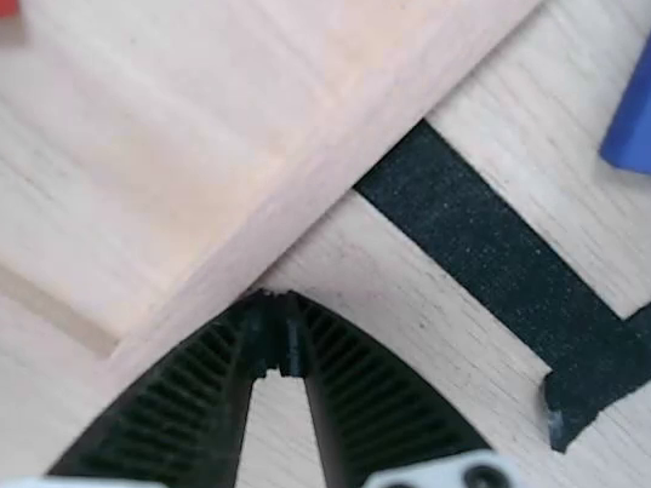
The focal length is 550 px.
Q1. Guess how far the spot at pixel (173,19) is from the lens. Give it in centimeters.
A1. 9.3 centimeters.

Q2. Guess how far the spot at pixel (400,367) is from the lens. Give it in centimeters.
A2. 9.8 centimeters.

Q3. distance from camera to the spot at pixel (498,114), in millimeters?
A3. 102 millimeters.

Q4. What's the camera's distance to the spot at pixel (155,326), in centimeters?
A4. 12.0 centimeters.

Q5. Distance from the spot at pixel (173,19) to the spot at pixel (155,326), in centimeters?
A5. 6.3 centimeters.

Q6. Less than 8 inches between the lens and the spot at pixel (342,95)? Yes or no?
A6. Yes.

